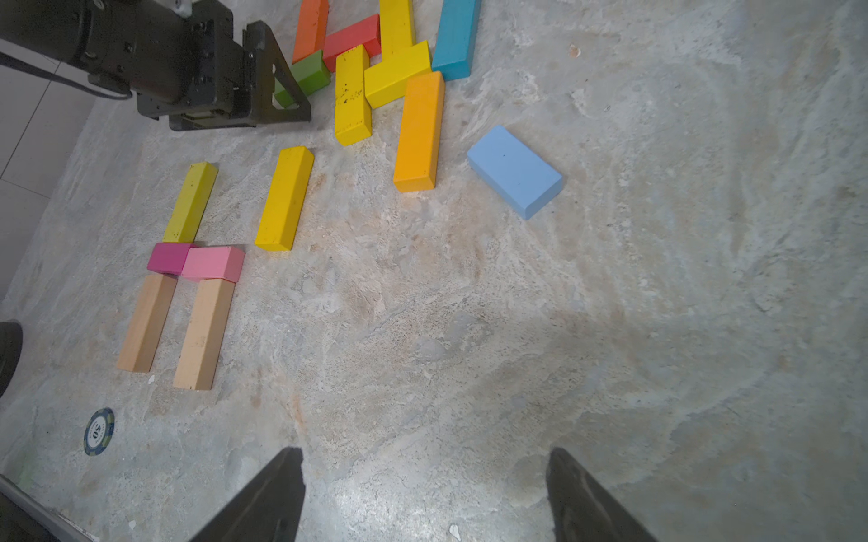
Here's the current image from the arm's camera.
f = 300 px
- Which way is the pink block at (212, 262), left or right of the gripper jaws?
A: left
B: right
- A
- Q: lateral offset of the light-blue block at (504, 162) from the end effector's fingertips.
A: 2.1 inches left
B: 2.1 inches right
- B
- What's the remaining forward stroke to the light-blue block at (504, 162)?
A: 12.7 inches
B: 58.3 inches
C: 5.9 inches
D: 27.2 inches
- C
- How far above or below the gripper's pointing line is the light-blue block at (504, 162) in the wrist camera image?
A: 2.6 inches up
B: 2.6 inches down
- A
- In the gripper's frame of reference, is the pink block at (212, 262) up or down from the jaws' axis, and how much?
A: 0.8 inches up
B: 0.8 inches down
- B
